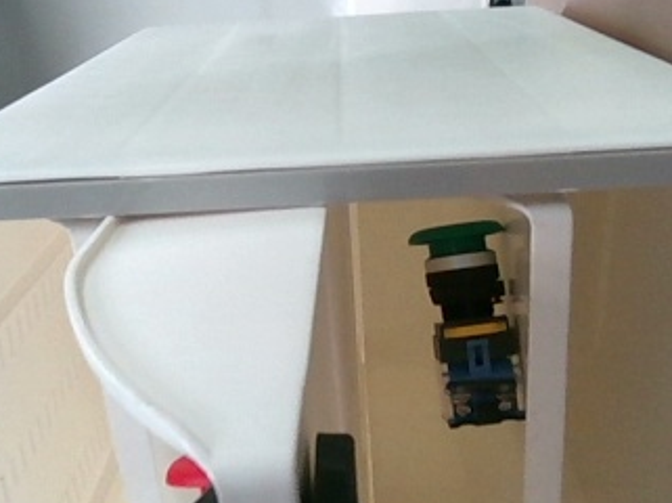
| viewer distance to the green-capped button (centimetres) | 31.5 |
